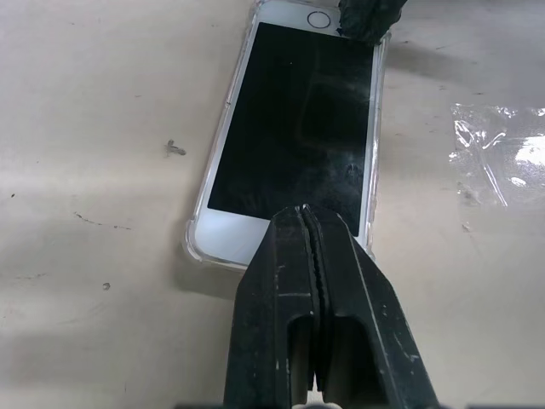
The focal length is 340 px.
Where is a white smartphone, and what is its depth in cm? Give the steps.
Pixel: (298, 134)
Opposite edges: (219, 125), (376, 155)
Size in pixels = sqrt((376 - 219)**2 + (155 - 125)**2) = 160 px
Physical size ~ 5.7 cm
Depth = focal length * physical size / size in pixels = 340 * 5.7 / 160 = 12.1 cm
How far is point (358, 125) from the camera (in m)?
0.12
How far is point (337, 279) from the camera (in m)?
0.06
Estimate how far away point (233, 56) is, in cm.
13.3
